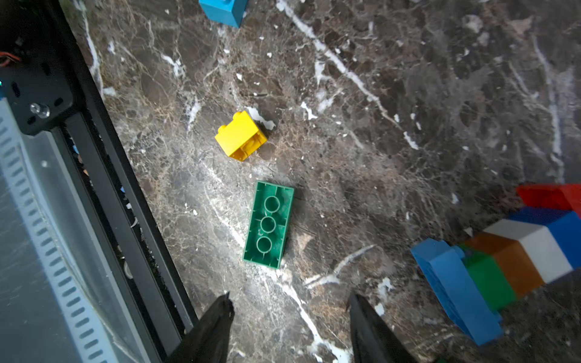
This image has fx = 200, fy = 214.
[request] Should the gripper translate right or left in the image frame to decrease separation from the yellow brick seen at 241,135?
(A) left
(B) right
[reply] A
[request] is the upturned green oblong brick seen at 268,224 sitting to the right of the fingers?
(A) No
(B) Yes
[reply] A
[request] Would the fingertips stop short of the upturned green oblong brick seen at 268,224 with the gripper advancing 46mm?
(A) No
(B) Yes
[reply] B
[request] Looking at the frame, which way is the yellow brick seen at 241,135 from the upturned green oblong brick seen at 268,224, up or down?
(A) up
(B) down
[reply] A
